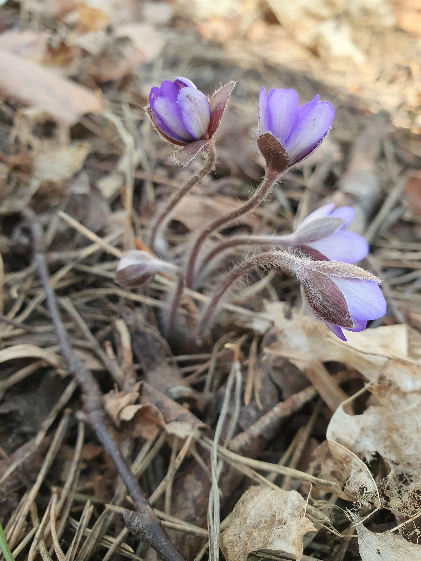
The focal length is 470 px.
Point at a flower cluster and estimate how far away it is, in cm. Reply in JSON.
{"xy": [287, 252], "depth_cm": 12.6}
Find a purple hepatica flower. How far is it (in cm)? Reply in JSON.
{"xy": [186, 115], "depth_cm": 11.6}
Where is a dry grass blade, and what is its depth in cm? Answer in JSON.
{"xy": [41, 476], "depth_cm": 12.4}
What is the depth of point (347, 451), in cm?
11.3
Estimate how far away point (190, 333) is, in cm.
15.5
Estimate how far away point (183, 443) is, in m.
0.129
